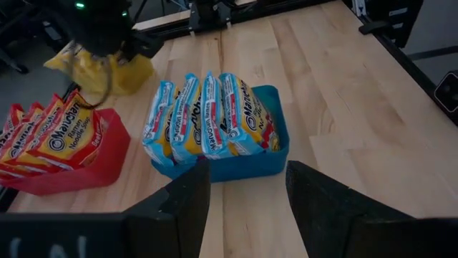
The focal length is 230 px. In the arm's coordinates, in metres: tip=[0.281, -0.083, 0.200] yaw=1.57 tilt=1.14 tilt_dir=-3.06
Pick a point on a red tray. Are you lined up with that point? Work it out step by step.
Red tray: pixel (100, 161)
Where the gripper would land, going straight down: below the picture
Gap right in the picture ≈ -0.248 m
Gap up in the picture ≈ 0.158 m
Picture right, in the arm's axes = (cos(yaw), sin(yaw)) = (cos(1.57), sin(1.57)) = (0.001, 1.000)
Picture up, in the arm's axes = (-sin(yaw), cos(yaw)) = (-1.000, 0.001)
Move = gap right × picture right + gap up × picture up = -0.248 × (0.001, 1.000) + 0.158 × (-1.000, 0.001) = (-0.158, -0.248) m
Target = tip + move = (0.281, -0.083) + (-0.158, -0.248) = (0.123, -0.331) m
Length of the move = √((-0.158)² + (-0.248)²) = 0.294 m
Lined up (within 0.02 m)? 0.294 ≥ 0.02, so no
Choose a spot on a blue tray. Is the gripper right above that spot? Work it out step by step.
Blue tray: pixel (275, 161)
Where the gripper would land, going straight down: below the picture
Gap right in the picture ≈ 0.019 m
Gap up in the picture ≈ 0.122 m
Picture right, in the arm's axes = (cos(yaw), sin(yaw)) = (cos(1.57), sin(1.57)) = (0.001, 1.000)
Picture up, in the arm's axes = (-sin(yaw), cos(yaw)) = (-1.000, 0.001)
Move = gap right × picture right + gap up × picture up = 0.019 × (0.001, 1.000) + 0.122 × (-1.000, 0.001) = (-0.122, 0.019) m
Target = tip + move = (0.281, -0.083) + (-0.122, 0.019) = (0.159, -0.064) m
Length of the move = √((-0.122)² + 0.019²) = 0.123 m
Lined up (within 0.02 m)? 0.123 ≥ 0.02, so no
